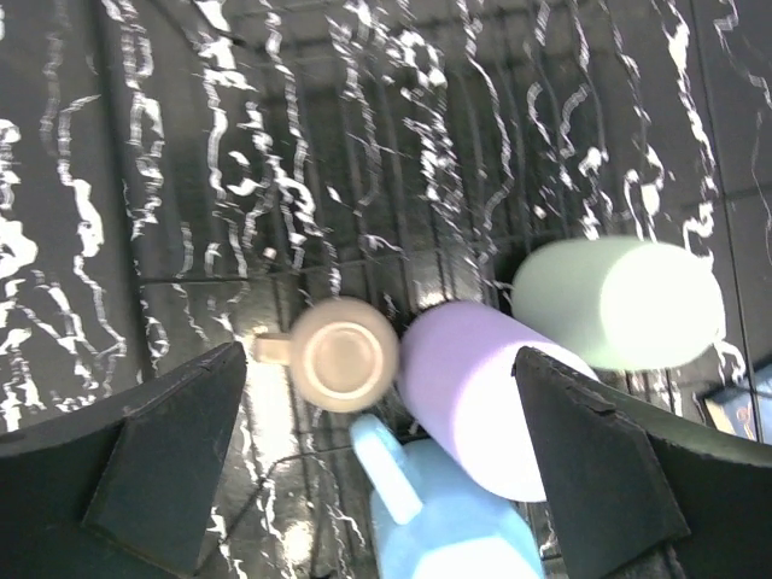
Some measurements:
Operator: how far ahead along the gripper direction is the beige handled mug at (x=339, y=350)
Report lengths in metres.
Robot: 0.054
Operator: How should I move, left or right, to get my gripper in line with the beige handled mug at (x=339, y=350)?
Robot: left
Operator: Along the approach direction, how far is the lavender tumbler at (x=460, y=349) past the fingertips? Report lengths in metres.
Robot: 0.032
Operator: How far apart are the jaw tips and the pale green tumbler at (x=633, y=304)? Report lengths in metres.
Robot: 0.117
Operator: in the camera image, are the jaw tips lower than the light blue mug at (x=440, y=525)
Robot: no
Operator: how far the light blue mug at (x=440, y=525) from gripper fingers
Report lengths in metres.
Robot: 0.102
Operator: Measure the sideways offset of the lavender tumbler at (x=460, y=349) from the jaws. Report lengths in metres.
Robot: 0.033 to the right
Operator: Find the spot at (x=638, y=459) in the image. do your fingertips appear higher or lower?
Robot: higher
